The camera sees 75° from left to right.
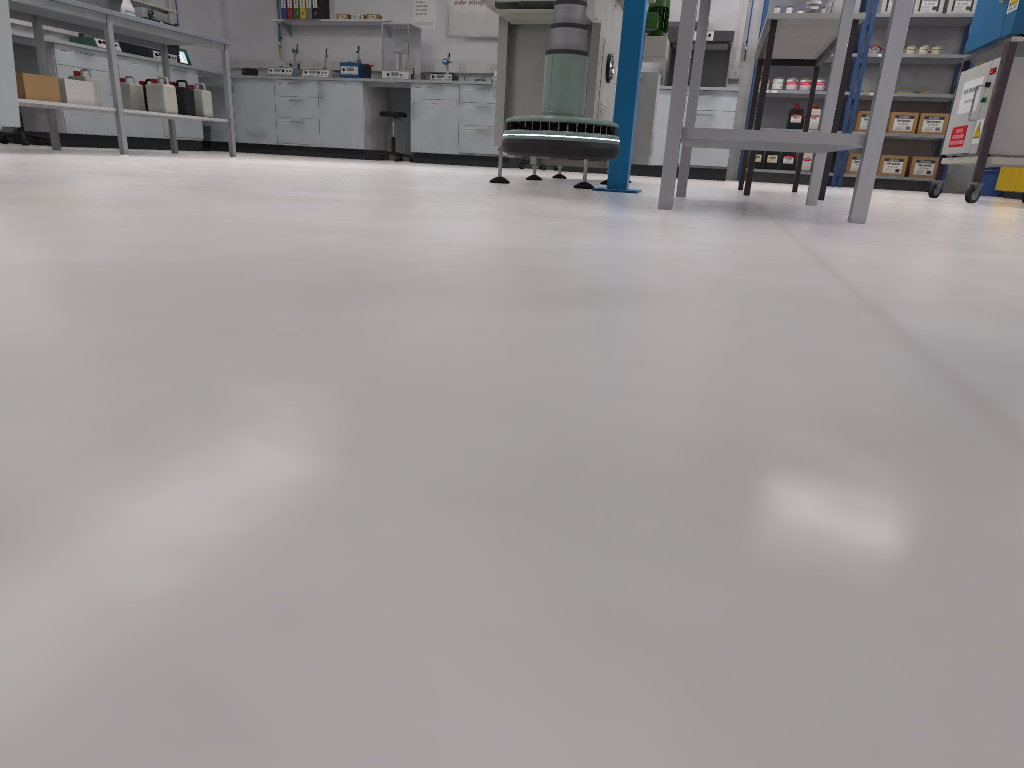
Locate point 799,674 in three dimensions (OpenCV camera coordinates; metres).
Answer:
(0.075, 0.075, 0.173)

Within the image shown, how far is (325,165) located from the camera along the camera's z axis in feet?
15.427

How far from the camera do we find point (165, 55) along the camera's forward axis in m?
5.600

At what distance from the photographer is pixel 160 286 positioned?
0.584 m

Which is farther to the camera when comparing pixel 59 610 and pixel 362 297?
pixel 362 297

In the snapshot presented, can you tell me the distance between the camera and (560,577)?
20.7 centimetres

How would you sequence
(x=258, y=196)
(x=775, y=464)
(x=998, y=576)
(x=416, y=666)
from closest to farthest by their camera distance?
1. (x=416, y=666)
2. (x=998, y=576)
3. (x=775, y=464)
4. (x=258, y=196)

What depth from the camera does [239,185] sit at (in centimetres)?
200.9

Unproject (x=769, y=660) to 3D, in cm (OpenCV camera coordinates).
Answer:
(6.8, 7.4, 17.7)

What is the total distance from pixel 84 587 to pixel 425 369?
0.754ft

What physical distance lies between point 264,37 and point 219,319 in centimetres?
983.0

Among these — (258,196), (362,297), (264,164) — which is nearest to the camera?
(362,297)

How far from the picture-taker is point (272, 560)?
0.683 feet

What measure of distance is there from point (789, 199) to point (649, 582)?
338.6cm

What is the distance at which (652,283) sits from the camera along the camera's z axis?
28.75 inches

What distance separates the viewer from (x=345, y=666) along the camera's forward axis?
16.7 centimetres

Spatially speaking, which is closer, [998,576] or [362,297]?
[998,576]

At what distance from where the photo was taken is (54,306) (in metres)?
0.497

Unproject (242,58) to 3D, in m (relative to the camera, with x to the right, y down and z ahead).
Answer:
(-3.589, -4.335, 8.870)

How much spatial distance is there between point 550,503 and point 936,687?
0.128m

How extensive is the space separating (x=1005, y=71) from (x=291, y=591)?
5.067 metres

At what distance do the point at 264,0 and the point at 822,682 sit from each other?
1029.0 centimetres
